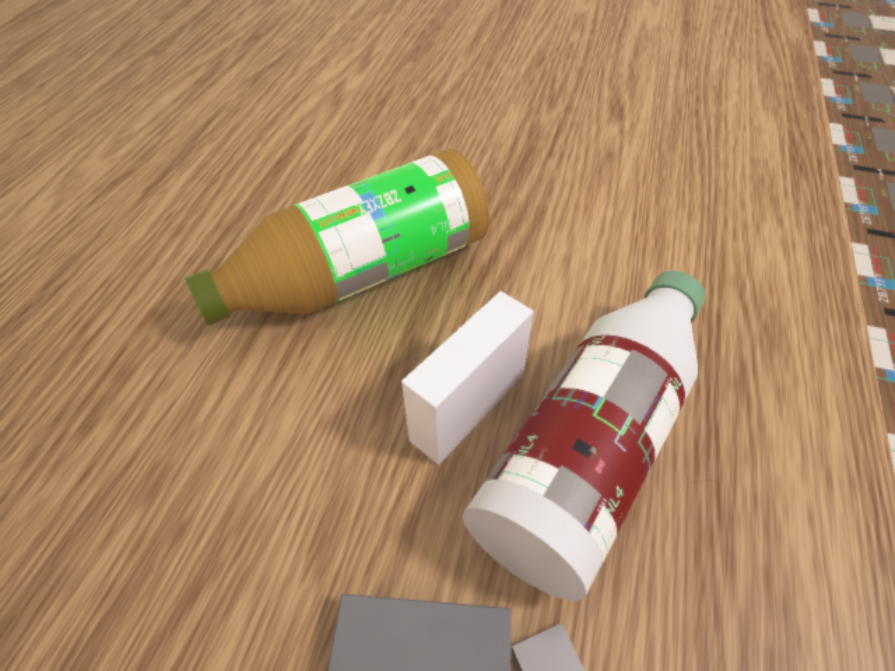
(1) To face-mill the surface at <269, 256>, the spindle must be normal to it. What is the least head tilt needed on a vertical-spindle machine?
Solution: 38°
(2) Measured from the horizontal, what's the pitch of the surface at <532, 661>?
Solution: 0°
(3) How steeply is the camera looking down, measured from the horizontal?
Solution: 52°
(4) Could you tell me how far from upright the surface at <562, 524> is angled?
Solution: 70°
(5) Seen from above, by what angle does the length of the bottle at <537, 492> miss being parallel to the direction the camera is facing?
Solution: 35°
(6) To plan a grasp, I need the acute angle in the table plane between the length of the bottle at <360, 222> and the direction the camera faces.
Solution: 59°
